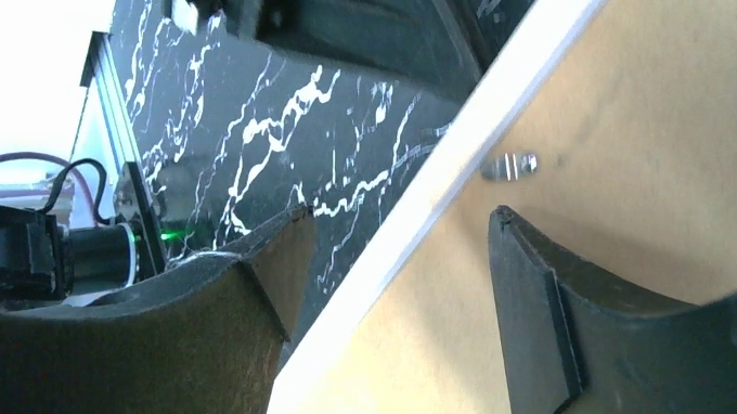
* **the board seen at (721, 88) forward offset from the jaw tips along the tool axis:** 0.8 cm
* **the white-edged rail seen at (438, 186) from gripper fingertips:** 3.2 cm
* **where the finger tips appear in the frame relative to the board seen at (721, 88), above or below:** below
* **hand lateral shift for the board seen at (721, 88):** 8.6 cm right
